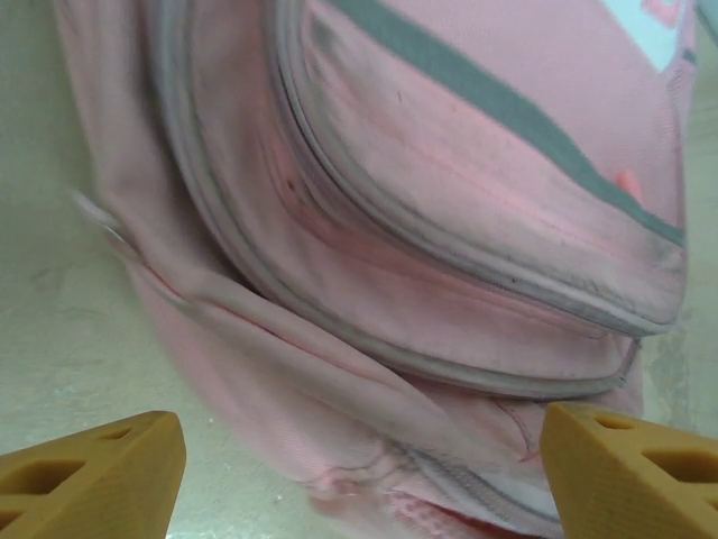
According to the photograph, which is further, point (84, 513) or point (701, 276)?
point (701, 276)

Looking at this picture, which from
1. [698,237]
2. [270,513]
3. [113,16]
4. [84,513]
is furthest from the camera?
[698,237]

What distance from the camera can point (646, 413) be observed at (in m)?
0.388

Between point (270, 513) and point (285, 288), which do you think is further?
point (270, 513)

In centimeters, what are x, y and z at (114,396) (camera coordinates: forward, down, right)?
(14.5, 4.4, -8.0)

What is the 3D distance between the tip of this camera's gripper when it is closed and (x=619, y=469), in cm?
4.8

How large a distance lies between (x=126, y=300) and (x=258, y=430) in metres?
0.065

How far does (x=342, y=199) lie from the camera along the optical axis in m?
0.143

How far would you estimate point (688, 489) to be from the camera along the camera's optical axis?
6.0cm

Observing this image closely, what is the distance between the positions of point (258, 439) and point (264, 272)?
63 mm

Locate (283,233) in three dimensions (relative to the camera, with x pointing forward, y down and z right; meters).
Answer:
(0.145, -0.011, -0.024)

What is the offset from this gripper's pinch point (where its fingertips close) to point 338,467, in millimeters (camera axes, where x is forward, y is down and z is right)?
(65, 39, -7)

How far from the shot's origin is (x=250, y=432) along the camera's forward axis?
15.8 centimetres

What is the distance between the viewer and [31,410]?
0.132 metres

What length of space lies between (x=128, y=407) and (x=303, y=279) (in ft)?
0.244

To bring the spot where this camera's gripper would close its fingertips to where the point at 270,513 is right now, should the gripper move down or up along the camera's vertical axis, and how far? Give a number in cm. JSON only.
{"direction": "down", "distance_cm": 6.7}

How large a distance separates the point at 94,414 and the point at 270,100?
4.64 inches

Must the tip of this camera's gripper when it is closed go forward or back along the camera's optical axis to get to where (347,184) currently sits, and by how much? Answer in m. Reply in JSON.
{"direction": "forward", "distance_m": 0.047}

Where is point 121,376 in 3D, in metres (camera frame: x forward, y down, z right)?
(0.147, 0.037, -0.079)

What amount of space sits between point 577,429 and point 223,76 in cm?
13.7

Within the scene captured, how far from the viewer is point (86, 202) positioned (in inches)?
5.54

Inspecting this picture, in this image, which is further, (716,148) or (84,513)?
(716,148)

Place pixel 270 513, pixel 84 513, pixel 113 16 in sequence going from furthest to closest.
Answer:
pixel 270 513 → pixel 113 16 → pixel 84 513

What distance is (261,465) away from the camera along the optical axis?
176 mm

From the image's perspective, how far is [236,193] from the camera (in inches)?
5.52

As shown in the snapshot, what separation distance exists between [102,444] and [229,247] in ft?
0.246

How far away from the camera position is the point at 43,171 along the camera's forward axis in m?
0.135
